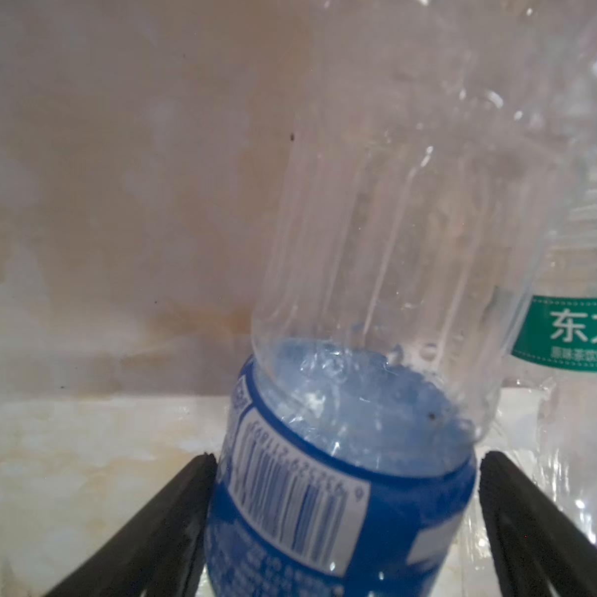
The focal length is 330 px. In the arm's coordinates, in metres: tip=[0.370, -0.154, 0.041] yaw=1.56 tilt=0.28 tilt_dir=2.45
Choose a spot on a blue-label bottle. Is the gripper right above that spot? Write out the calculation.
Blue-label bottle: pixel (329, 516)
Going straight down, the gripper lands at: (328, 411)
Offset right in the image ≈ -0.007 m
Offset up in the image ≈ 0.021 m, after correcting for the viewing angle (in raw pixels, the point is below the landing spot)
Image right, in the arm's axes = (cos(yaw), sin(yaw)) = (cos(1.56), sin(1.56)) = (0.011, 1.000)
Image up, in the arm's axes = (-sin(yaw), cos(yaw)) = (-1.000, 0.011)
Move = offset right × image right + offset up × image up = -0.007 × (0.011, 1.000) + 0.021 × (-1.000, 0.011) = (-0.021, -0.007) m
Goal = tip + move = (0.370, -0.154) + (-0.021, -0.007) = (0.349, -0.161) m
Distance to move = √((-0.021)² + (-0.007)²) = 0.022 m
Lined up (within 0.02 m)? 0.022 ≥ 0.02, so no
